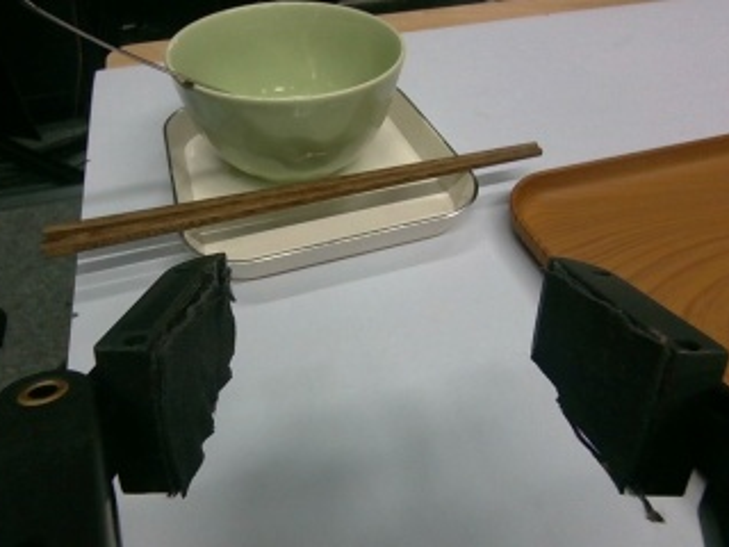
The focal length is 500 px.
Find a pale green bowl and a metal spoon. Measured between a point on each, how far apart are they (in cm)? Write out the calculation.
Pale green bowl: pixel (304, 58), depth ~ 30.6 cm
Metal spoon: pixel (187, 83), depth ~ 22.2 cm
Difference across the image ~ 6.7 cm
Depth difference = 30.6 - 22.2 = 8.4 cm
Total distance = sqrt(difference across the image**2 + depth difference**2) = sqrt(6.7**2 + 8.4**2) = 10.7 cm
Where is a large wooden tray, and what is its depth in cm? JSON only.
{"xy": [693, 215], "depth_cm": 25.7}
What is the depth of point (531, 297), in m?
0.225
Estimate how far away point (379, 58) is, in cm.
27.7
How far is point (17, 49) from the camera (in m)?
1.251
